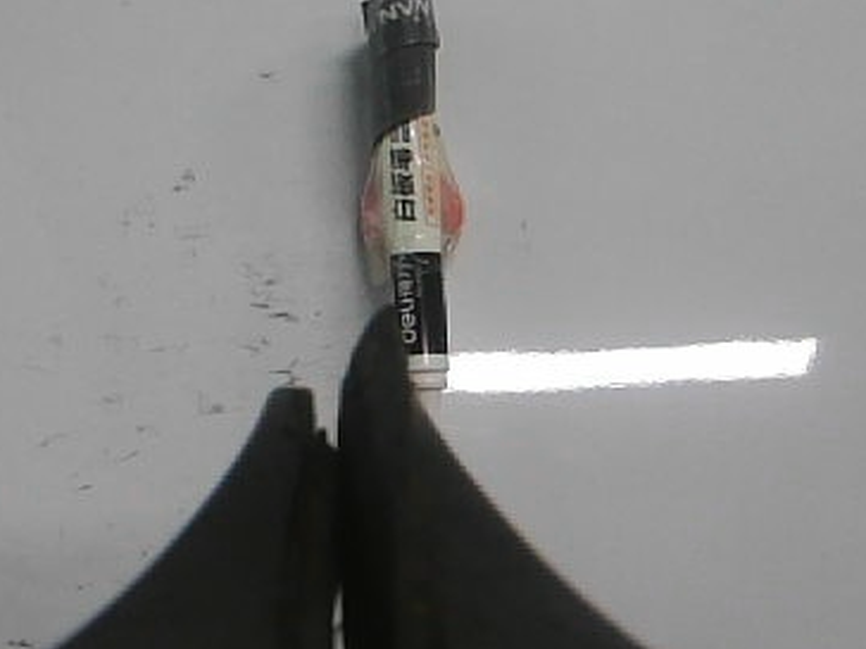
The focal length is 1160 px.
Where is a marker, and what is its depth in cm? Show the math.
Location: (410, 198)
Opposite edges: (367, 183), (455, 183)
Span in the image = 455 - 367 = 88 px
True span ≈ 2.5 cm
Depth = focal length × true span / span in the image = 1160 × 2.5 / 88 = 33.0 cm
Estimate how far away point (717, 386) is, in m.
0.333
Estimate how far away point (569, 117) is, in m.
0.350
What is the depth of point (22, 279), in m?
0.341
